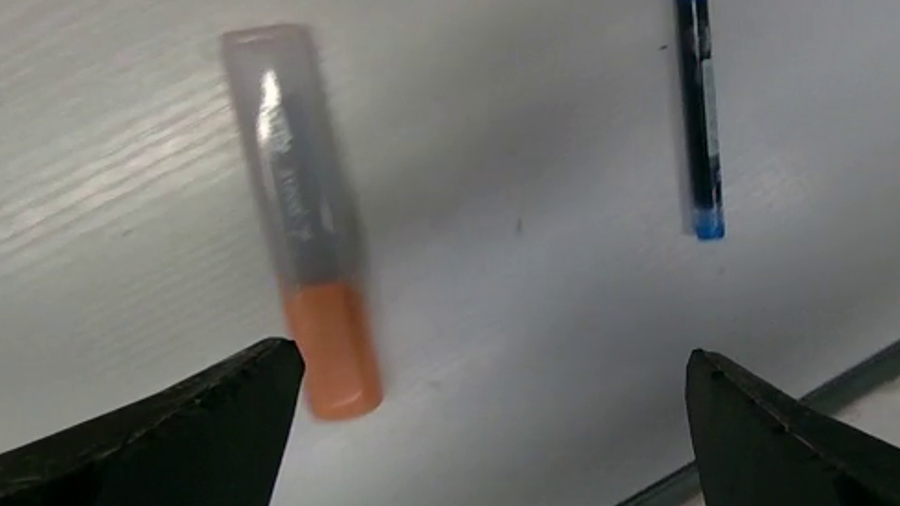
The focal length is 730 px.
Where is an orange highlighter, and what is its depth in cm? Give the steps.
Pixel: (278, 98)
Edge pixels: (261, 29), (357, 414)
Size in the image = √((357 − 261)² + (414 − 29)²) = 397 px
Physical size ≈ 11.6 cm
Distance = focal length × physical size ÷ size in the image = 730 × 11.6 ÷ 397 = 21.3 cm
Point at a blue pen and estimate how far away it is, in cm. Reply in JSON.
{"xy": [698, 100], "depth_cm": 23.0}
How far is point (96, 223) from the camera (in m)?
0.207
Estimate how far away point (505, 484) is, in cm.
25.2
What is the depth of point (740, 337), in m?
0.256
